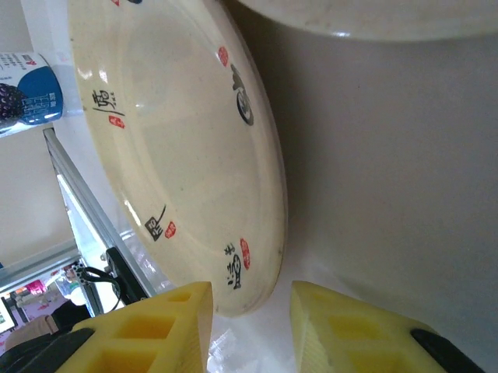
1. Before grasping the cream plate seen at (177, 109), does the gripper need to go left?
yep
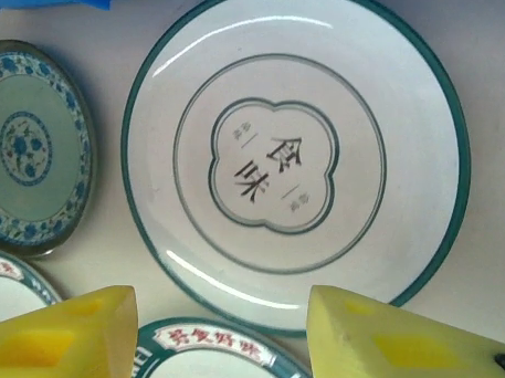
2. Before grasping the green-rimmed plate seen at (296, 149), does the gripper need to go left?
nope
